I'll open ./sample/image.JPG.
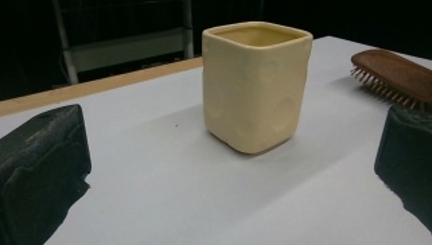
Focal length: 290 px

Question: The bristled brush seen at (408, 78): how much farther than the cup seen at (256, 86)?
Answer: About 5.5 inches.

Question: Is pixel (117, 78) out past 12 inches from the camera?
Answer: Yes.

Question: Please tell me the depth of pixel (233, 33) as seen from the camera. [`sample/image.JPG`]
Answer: About 11.9 inches.

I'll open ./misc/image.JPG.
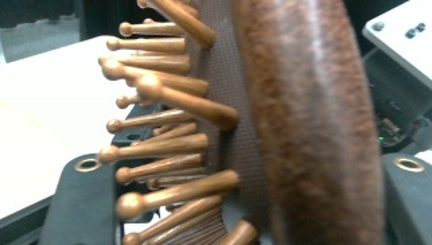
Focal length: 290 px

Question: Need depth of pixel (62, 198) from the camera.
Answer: About 2.8 inches.

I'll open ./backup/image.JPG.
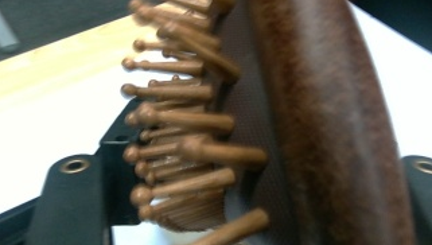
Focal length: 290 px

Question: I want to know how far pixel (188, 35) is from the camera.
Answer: About 3.2 inches.

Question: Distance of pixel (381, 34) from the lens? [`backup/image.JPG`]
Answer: About 18.9 inches.

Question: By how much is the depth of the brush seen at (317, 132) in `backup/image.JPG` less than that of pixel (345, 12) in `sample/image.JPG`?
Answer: 36.0 inches.

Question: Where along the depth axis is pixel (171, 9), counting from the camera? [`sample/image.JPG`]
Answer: About 75.4 inches.

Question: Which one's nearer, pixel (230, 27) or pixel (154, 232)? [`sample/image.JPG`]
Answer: Pixel (154, 232).

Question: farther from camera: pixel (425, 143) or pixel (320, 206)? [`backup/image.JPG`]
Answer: Pixel (425, 143).

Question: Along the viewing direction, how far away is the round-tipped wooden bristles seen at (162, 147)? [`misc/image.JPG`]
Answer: About 3.0 inches.

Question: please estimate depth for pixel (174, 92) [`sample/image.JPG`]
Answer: About 16.6 inches.

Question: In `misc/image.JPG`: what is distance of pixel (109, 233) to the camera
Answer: About 2.4 inches.

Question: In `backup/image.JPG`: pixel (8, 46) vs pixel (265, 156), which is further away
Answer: Pixel (8, 46).

